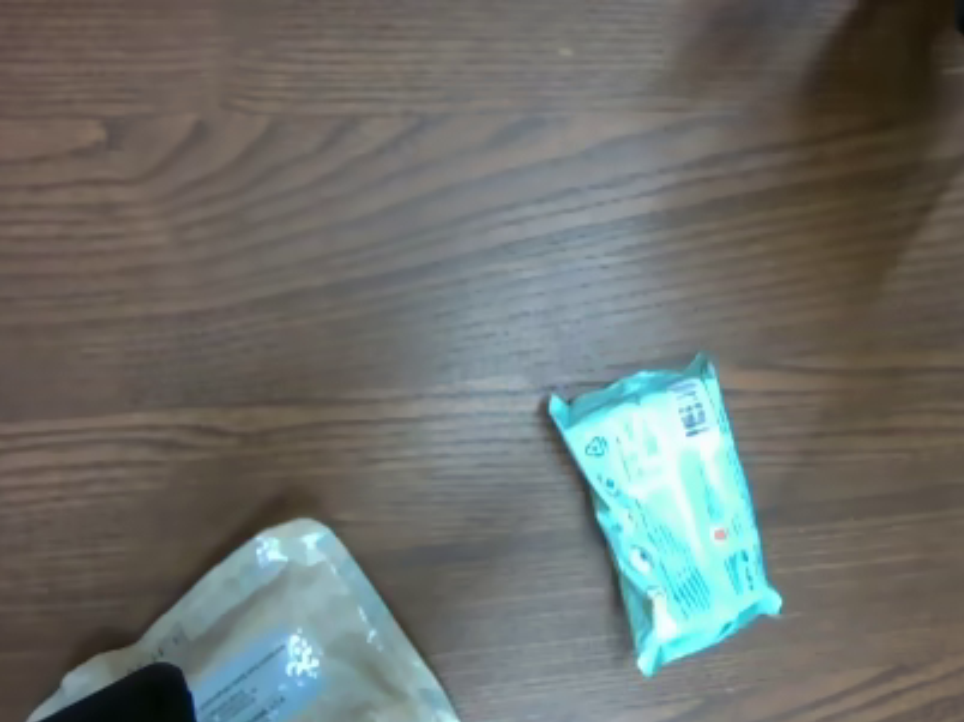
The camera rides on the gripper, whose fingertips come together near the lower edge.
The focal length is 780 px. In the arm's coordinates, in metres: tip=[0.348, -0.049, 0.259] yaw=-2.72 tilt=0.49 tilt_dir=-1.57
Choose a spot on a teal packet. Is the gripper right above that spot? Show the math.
Teal packet: pixel (646, 428)
Where the gripper would land: (463, 501)
Offset right in the image ~ 0.079 m
Offset up in the image ~ 0.034 m
Image right, in the arm's axes = (cos(yaw), sin(yaw)) = (cos(-2.72), sin(-2.72)) = (-0.912, -0.409)
Image up, in the arm's axes = (-sin(yaw), cos(yaw)) = (0.409, -0.912)
Move = offset right * image right + offset up * image up = 0.079 * (-0.912, -0.409) + 0.034 * (0.409, -0.912) = (-0.058, -0.063) m
Goal = tip + move = (0.348, -0.049) + (-0.058, -0.063) = (0.290, -0.112) m
Distance to move = sqrt((-0.058)**2 + (-0.063)**2) = 0.086 m
Lined up (within 0.02 m)? 0.086 >= 0.02, so no
